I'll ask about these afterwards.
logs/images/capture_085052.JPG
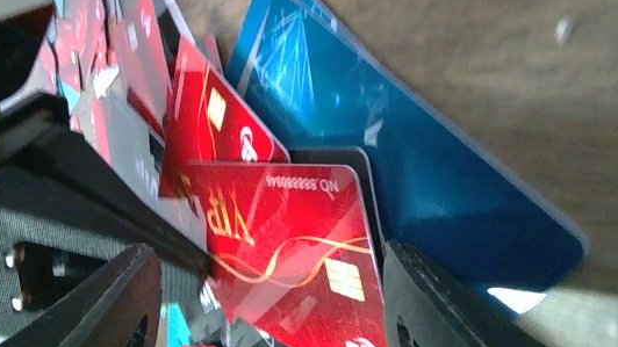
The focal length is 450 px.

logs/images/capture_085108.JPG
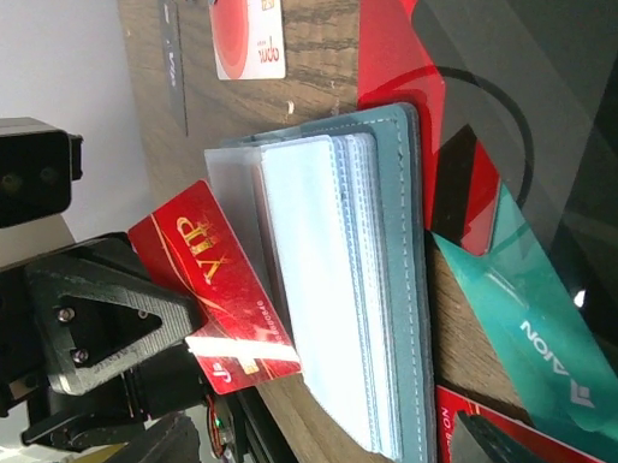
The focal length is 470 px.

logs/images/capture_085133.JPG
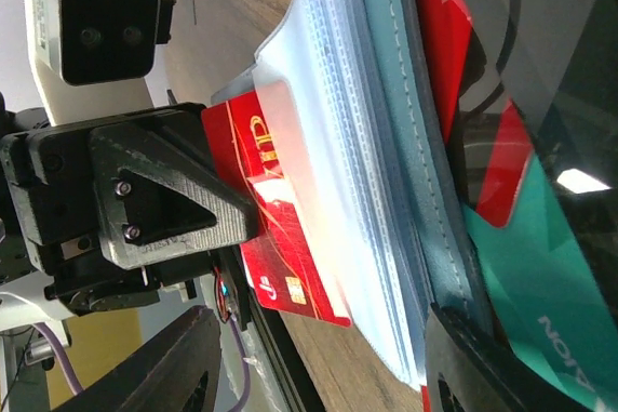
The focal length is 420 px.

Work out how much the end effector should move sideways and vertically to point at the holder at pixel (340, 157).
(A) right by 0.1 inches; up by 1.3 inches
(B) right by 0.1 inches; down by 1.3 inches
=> (A)
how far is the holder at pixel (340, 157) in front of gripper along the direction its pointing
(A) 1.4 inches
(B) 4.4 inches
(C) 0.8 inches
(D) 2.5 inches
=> (C)
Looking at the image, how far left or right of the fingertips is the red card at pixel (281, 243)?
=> Left by 0.6 inches.
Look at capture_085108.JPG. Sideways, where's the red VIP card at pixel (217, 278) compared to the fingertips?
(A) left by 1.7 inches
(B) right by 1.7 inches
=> (A)
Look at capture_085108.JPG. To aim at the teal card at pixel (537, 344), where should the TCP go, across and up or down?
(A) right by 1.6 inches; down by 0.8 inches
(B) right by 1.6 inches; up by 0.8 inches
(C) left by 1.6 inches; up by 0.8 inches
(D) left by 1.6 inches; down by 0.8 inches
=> (B)
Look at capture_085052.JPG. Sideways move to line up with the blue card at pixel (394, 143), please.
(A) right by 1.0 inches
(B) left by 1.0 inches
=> (A)
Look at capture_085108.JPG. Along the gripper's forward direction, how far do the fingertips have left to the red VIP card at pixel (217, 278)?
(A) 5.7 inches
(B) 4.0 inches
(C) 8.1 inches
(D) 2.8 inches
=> (B)
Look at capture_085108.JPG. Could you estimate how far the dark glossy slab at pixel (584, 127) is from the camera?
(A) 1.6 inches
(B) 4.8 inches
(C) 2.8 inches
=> (C)
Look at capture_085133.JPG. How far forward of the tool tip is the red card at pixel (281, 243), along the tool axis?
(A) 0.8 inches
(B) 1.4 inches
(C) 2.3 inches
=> (C)
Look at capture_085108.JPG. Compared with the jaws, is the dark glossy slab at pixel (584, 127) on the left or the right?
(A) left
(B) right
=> (B)
